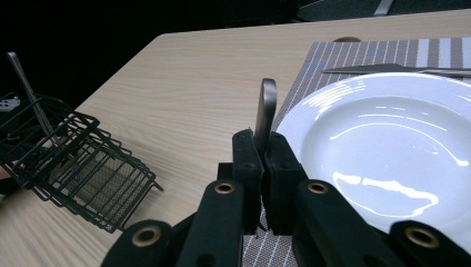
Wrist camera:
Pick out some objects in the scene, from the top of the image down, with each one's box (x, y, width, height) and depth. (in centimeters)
1. striped woven placemat: [243, 37, 228, 229], 22.7 cm
2. silver knife: [322, 63, 149, 15], 31.8 cm
3. white plate: [277, 73, 194, 180], 24.2 cm

